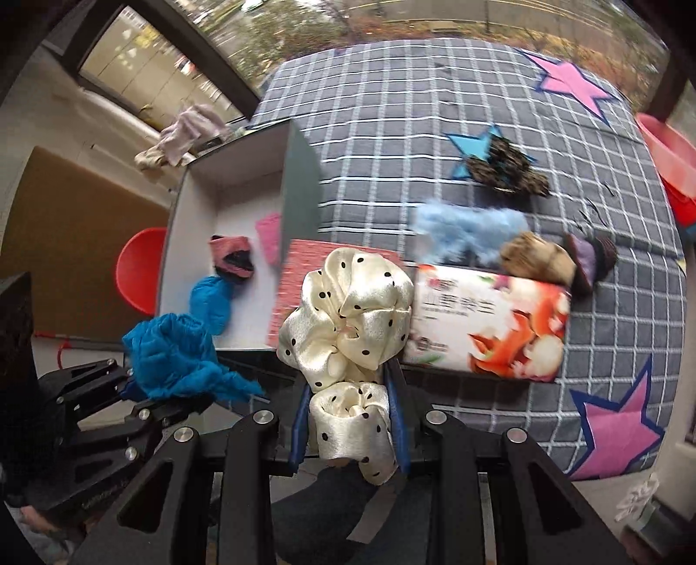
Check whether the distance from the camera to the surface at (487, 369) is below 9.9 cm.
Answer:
No.
